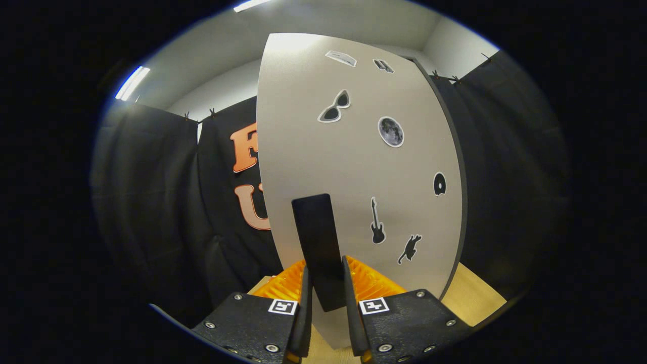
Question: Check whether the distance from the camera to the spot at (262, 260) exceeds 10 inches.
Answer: Yes

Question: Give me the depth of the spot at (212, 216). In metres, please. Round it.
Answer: Around 0.86 metres.

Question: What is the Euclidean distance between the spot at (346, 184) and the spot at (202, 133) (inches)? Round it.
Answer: approx 51 inches

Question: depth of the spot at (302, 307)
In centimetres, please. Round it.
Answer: Looks like 7 centimetres.

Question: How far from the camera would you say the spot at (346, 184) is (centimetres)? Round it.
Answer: Its depth is about 16 centimetres.

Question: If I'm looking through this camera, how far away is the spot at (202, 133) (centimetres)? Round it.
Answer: 90 centimetres.

